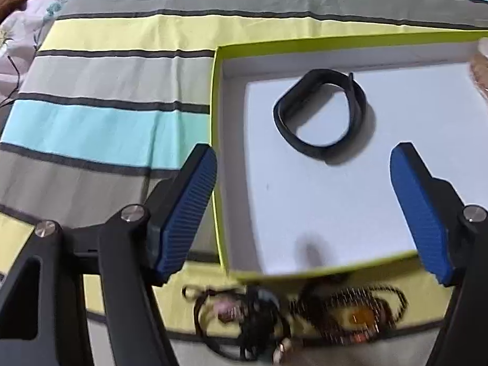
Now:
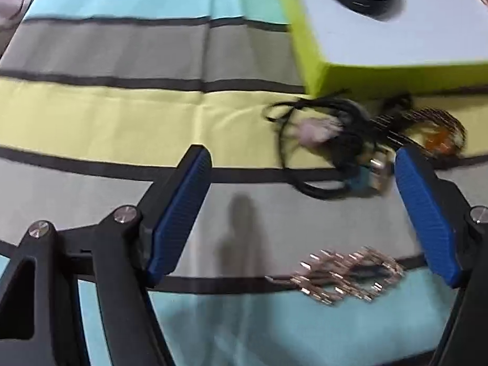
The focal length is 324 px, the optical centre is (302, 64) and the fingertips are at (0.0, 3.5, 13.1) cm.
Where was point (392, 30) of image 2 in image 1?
[347, 179]
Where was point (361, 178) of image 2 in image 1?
[267, 353]
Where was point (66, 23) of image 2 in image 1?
[31, 156]
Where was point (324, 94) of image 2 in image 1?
[239, 283]
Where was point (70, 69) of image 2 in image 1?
[35, 210]
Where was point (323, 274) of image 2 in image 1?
out of view
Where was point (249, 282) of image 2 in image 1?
out of view
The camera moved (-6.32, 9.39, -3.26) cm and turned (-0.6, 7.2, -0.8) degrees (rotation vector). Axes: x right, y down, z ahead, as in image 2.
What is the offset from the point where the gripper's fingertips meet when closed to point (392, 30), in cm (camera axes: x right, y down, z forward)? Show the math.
Match in image 1: (347, 179)
Lens distortion: small
Without the rotation = (347, 179) rotated by (0.6, -7.2, 0.8) degrees = (304, 174)
Parallax in y = 174 - 30 = 144 px
Pixels from centre = 174 - 64 = 110 px
Depth = (focal length * move down - pixels from centre * move ahead) / parallax = (324 * 9.39 - 110 * (-3.26)) / 144 = (3042.36 - (-358.6)) / 144 = 3400.96 / 144 = 23.6 cm
Right of the camera ~ 6.8 cm
Down from the camera ~ -2.6 cm
Offset = (right, down, depth) - fingertips = (6.8, -2.6, 23.6) - (0.0, 3.5, 13.1) = (6.8, -6.1, 10.5) cm
Would closing now pinch that exact spot? no
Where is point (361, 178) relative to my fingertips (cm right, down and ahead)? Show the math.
Match in image 1: (267, 353)
Lens distortion: too large to triangulate
Depth ~ 14.4 cm
Right of the camera ~ 2.8 cm
Down from the camera ~ 5.4 cm
Offset = (right, down, depth) - fingertips = (2.8, 5.4, 14.4) - (0.0, 3.5, 13.1) = (2.8, 1.9, 1.3) cm
Would closing now pinch that exact spot? no
